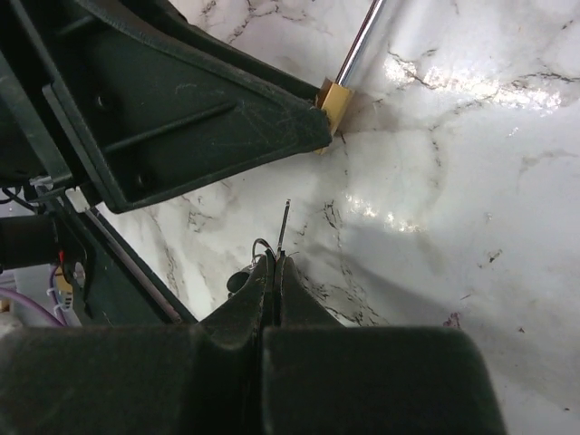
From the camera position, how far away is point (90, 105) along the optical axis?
120mm

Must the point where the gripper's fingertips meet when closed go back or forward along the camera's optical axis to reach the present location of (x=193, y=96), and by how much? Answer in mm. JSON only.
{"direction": "back", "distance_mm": 24}

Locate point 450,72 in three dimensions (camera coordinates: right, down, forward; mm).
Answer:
(57, -53, 128)

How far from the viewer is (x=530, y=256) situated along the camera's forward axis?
11.7 cm

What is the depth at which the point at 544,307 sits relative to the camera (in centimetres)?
11.5

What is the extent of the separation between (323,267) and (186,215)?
0.124 metres

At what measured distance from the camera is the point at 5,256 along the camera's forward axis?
390 millimetres

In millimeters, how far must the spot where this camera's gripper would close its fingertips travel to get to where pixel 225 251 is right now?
87

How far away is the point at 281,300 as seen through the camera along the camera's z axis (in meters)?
0.097

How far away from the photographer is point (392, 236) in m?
0.149

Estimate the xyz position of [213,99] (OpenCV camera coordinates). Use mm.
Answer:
(-28, -42, 125)

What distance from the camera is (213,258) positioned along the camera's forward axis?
0.777ft

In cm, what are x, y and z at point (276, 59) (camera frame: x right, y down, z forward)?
(-0.8, -8.3, 18.3)

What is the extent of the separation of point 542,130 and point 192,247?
8.35 inches

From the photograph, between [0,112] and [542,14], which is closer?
[542,14]

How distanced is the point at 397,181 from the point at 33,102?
136mm

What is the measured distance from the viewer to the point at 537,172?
0.371 ft

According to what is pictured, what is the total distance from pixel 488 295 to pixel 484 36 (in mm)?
90

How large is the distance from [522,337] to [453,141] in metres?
0.072

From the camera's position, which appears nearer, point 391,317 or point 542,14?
point 542,14

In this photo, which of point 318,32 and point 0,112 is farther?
point 318,32

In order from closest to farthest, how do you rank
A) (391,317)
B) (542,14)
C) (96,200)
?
(542,14), (96,200), (391,317)

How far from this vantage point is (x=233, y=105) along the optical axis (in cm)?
12.5

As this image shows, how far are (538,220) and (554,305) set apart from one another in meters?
0.028

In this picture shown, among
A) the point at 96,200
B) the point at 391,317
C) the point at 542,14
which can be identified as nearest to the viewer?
the point at 542,14

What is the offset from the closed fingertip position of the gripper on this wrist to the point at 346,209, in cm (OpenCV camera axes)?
(3.1, -2.4, 1.4)

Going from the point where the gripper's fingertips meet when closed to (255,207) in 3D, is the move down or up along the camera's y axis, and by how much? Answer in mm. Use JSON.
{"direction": "up", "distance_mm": 27}
